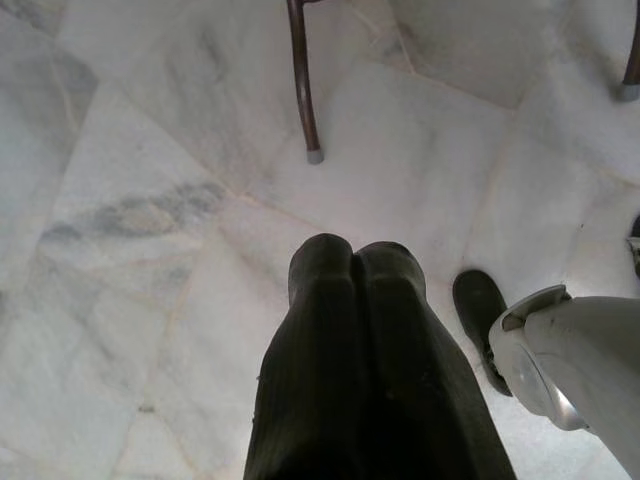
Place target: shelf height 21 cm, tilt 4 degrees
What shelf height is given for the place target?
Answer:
21 cm
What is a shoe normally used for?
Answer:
A shoe is worn to cover and protect the foot.
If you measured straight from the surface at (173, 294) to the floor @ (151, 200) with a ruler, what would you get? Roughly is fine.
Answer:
Close to 170mm.
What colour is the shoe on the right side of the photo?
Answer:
The shoe is black or very dark.
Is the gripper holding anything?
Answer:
No, the dark gripper's fingers are closed together and nothing can be seen in them.
